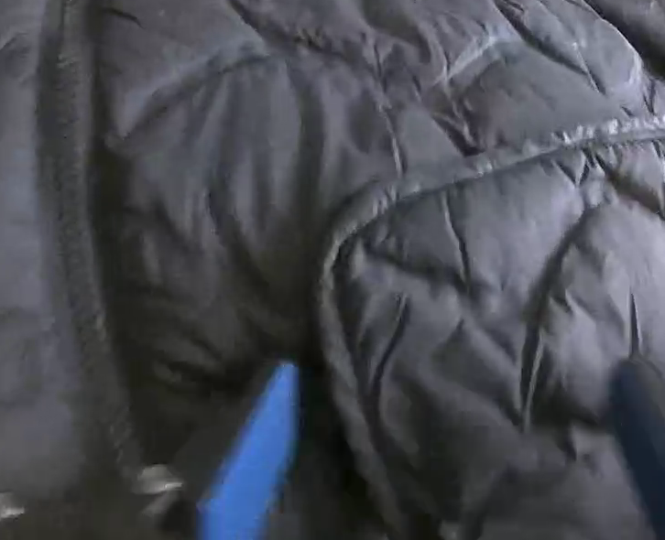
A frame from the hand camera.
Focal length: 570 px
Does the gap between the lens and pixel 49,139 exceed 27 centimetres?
no

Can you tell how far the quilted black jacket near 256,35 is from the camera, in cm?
15.6 centimetres

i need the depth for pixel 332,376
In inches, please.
5.0 inches

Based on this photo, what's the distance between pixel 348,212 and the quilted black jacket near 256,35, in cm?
6.2 centimetres

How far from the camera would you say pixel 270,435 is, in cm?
10.1 centimetres

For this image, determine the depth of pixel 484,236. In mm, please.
149 millimetres

